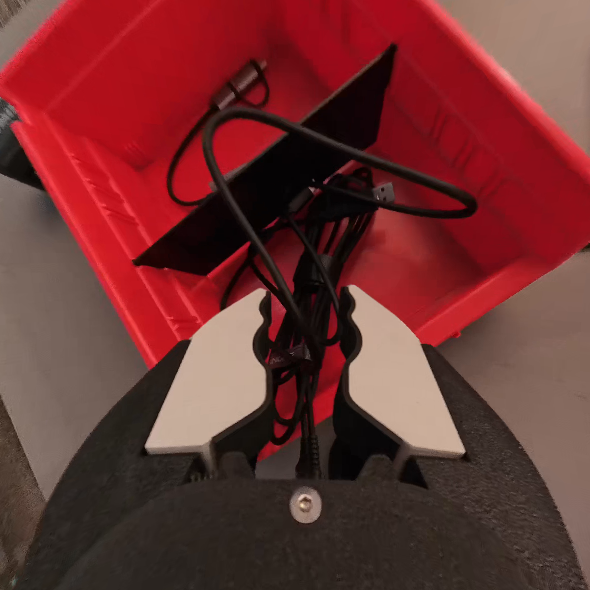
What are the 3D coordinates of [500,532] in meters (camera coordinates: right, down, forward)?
(0.037, 0.042, 0.045)

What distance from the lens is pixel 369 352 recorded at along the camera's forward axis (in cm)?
8.7

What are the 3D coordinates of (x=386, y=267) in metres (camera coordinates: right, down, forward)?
(0.074, -0.021, 0.220)

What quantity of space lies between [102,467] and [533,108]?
189mm

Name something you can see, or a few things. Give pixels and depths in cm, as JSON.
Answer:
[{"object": "red bin", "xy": [444, 128], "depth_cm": 16.1}]

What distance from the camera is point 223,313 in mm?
107

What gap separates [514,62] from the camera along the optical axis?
215 millimetres

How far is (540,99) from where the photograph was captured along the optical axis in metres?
0.21

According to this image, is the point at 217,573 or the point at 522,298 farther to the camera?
the point at 522,298

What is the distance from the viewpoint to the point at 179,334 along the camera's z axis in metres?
0.17

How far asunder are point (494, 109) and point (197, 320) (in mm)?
203

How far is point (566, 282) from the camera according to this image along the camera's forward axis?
0.19 m

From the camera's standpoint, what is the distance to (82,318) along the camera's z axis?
0.29 metres

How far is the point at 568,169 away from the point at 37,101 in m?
0.32

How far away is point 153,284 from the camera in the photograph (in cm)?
18.6

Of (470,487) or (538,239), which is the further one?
(538,239)

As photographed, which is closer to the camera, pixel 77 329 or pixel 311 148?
pixel 311 148
